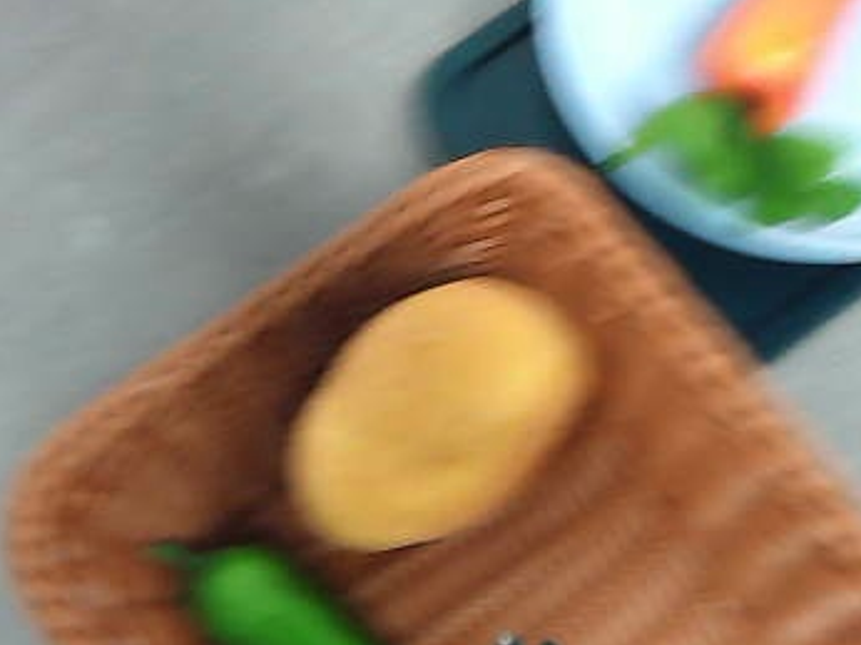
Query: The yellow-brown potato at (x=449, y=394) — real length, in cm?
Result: approximately 9.5 centimeters
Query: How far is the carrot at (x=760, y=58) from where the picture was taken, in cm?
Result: approximately 37.0 centimeters
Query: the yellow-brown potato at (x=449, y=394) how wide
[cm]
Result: approximately 6.4 centimeters
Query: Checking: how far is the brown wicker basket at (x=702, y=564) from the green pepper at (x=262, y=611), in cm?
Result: approximately 13.4 centimeters
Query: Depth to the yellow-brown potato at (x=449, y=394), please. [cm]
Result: approximately 31.0 centimeters
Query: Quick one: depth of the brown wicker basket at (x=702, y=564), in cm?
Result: approximately 35.0 centimeters
